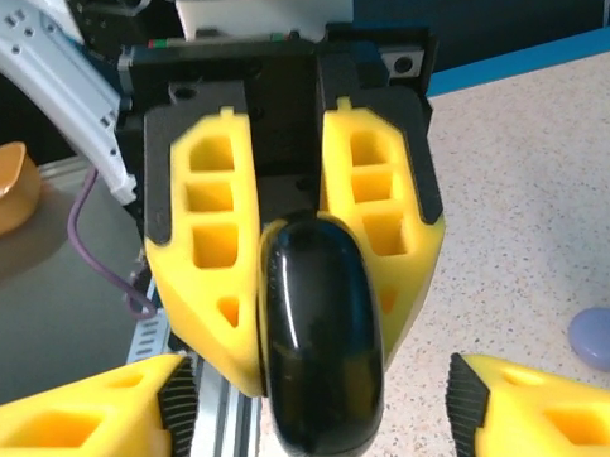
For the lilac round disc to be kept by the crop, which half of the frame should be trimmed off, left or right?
left

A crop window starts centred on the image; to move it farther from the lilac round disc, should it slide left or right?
left

